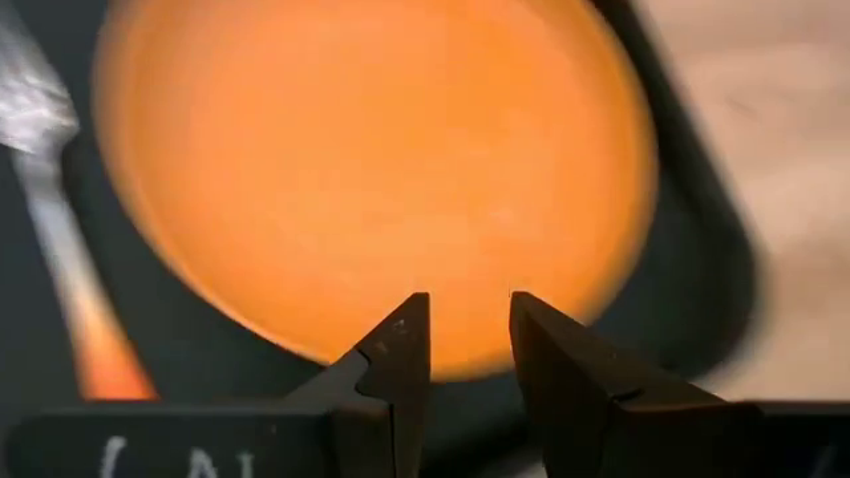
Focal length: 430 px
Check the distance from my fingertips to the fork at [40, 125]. Around 220 mm, I'd say.
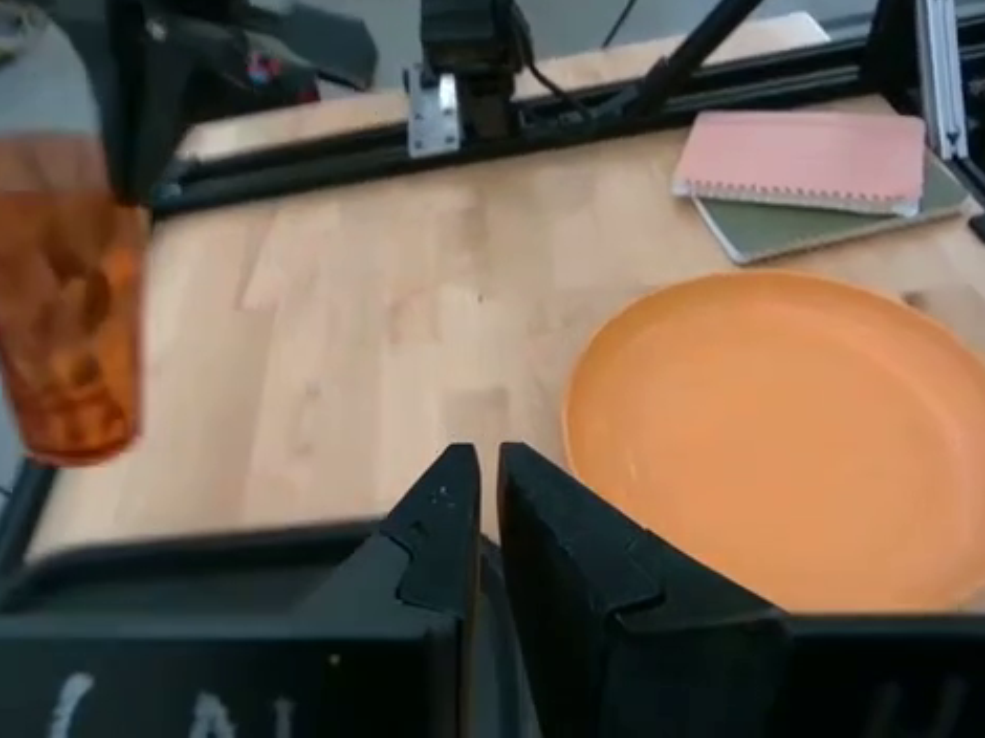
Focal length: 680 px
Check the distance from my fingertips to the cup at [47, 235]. Around 267 mm, I'd say.
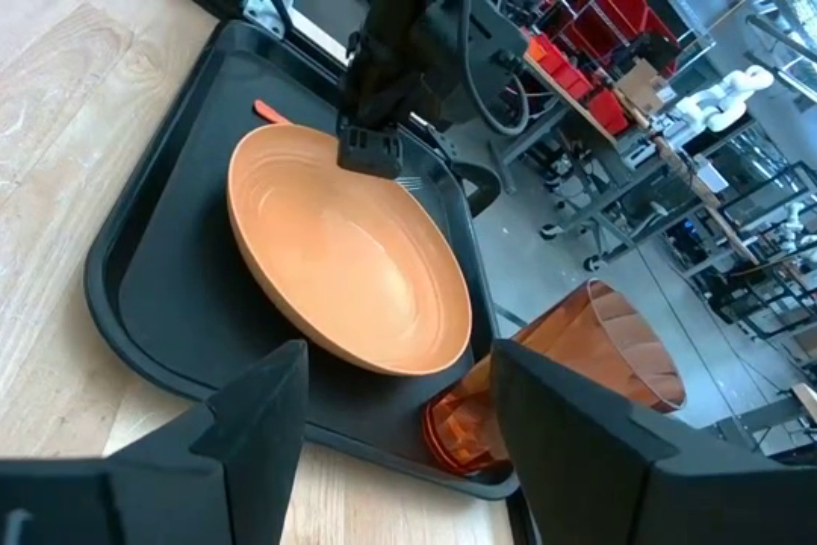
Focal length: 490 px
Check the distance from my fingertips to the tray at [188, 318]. Around 208 mm, I'd say.
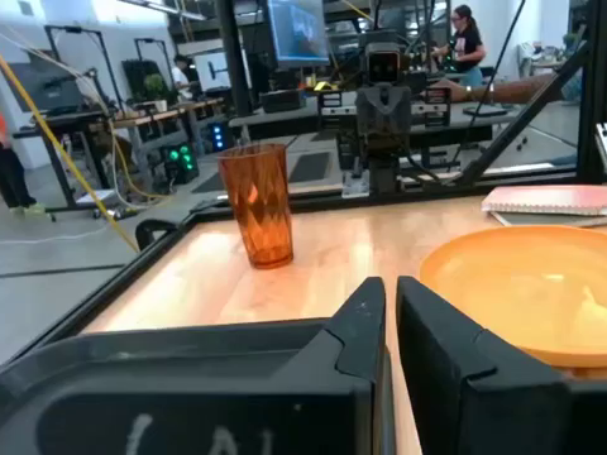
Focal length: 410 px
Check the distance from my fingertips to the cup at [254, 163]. Around 432 mm, I'd say.
